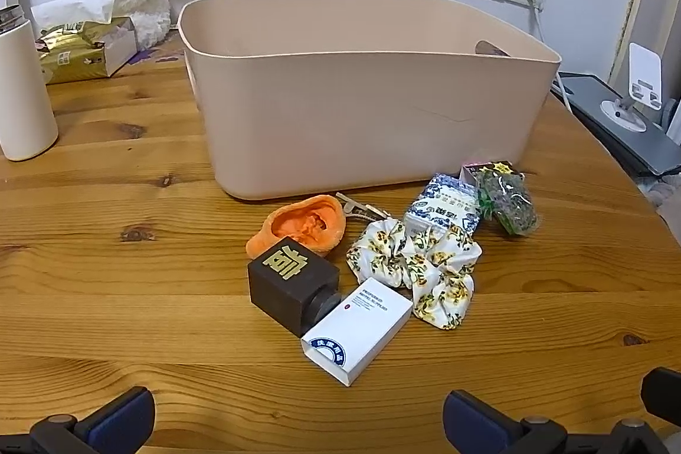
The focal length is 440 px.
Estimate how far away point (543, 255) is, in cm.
29.2
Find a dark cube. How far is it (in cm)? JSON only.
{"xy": [294, 286], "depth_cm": 22.5}
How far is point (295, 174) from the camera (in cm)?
29.5
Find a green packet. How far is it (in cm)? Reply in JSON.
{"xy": [504, 198], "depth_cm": 28.2}
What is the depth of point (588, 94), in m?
0.63
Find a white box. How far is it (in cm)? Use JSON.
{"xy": [344, 342], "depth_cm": 22.3}
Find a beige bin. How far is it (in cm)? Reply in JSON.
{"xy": [321, 89], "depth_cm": 24.4}
